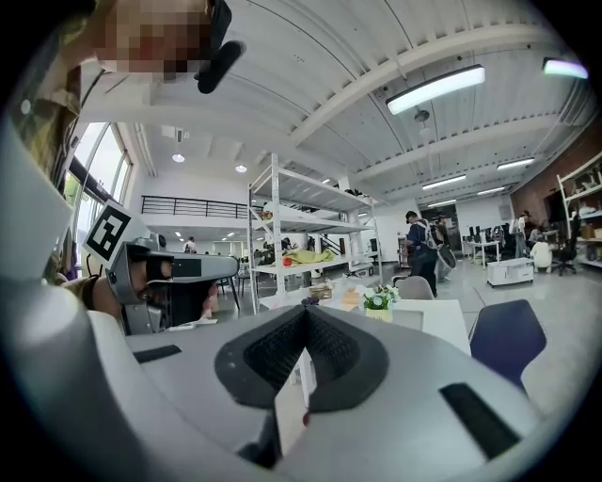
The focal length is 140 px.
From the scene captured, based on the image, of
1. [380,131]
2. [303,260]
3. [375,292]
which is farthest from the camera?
[380,131]

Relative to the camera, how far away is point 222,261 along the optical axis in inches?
5.29

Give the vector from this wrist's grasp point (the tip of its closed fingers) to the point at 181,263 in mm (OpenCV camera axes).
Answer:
(-113, -27, 4)

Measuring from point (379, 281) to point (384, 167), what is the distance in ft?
7.848

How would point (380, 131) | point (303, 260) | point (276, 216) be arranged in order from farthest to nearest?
point (380, 131)
point (303, 260)
point (276, 216)

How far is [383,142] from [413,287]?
245.2cm

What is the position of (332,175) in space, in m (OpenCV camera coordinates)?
(0.576, -1.255, 2.754)

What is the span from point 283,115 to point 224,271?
2220mm

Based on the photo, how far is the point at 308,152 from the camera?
7.205 feet

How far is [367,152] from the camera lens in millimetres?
2421

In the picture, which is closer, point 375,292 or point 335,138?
point 375,292

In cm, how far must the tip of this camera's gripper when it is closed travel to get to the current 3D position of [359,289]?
97.4

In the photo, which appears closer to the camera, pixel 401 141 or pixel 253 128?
pixel 253 128

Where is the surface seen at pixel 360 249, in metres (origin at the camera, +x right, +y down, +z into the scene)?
(1.125, 0.250, 2.717)

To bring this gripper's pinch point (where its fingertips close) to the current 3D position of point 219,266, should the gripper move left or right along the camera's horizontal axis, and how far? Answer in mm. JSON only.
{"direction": "left", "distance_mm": 80}

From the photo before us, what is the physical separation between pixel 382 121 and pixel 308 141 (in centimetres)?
121.9

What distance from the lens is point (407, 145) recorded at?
6.864ft

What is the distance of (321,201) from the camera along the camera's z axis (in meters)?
2.098

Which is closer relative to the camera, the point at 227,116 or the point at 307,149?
the point at 227,116

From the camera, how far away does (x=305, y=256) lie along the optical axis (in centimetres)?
142.4

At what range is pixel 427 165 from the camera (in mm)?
2620

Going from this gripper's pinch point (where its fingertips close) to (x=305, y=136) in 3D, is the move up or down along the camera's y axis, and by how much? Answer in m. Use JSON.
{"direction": "up", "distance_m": 1.466}

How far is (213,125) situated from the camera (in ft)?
4.198

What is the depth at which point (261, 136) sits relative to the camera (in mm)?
1650

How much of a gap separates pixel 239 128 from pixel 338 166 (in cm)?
202.7

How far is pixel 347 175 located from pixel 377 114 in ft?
4.822

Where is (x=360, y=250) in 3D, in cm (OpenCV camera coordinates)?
(112.2, 28.7, 270.8)
